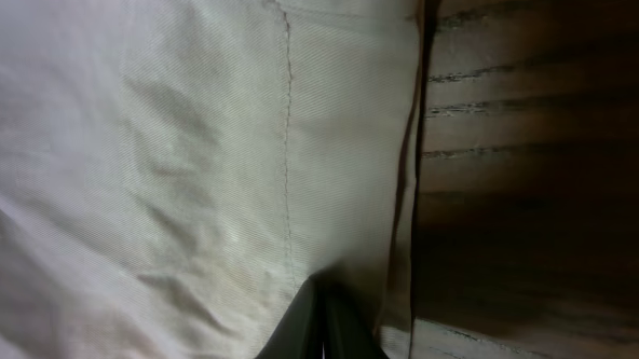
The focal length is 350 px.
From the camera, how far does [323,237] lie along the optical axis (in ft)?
0.299

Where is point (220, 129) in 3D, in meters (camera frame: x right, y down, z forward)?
(-0.027, -0.014, 0.098)

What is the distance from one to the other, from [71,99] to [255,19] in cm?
8.6

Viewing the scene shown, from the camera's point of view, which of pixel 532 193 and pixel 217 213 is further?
pixel 217 213

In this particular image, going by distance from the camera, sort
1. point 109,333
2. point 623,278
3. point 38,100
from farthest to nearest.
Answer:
point 109,333
point 38,100
point 623,278

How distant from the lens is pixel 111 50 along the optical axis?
0.108 m

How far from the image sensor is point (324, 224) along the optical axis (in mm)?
90

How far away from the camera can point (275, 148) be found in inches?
3.56

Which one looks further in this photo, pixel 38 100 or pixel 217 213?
pixel 38 100

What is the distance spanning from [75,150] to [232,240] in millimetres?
77

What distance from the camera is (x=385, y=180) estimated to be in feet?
0.260

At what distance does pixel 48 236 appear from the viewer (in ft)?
0.510

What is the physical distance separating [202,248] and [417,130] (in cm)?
7.9

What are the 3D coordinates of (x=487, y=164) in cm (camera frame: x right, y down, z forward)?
(3.4, -0.3, 7.1)

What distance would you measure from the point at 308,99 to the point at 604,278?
71mm

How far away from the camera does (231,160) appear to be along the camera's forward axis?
0.099 m

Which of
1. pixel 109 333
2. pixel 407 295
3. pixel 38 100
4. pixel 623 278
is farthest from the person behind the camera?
pixel 109 333

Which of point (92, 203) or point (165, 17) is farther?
point (92, 203)

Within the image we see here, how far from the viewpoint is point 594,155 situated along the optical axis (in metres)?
0.062

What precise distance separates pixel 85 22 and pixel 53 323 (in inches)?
5.75

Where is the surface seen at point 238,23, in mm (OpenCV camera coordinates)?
(-20, -38, 84)

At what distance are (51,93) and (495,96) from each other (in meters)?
0.149

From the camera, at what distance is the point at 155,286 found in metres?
0.132
